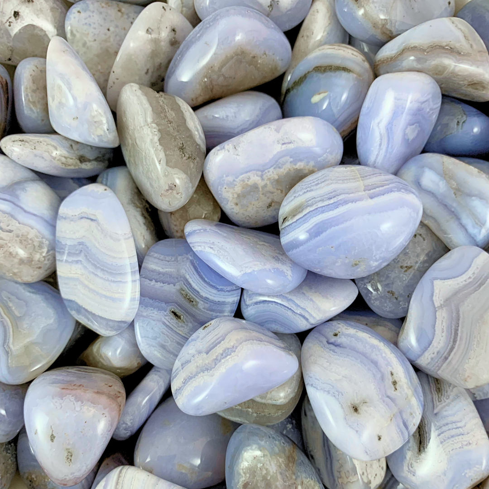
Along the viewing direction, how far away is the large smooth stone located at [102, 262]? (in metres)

0.114 m.

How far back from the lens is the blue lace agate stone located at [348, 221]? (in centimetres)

10.5 cm.

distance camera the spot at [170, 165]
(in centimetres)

11.5 cm.

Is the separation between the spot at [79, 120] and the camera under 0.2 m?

Yes.

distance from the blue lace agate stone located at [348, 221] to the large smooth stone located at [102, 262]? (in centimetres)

4.9 cm.

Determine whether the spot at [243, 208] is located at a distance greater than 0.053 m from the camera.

Yes.

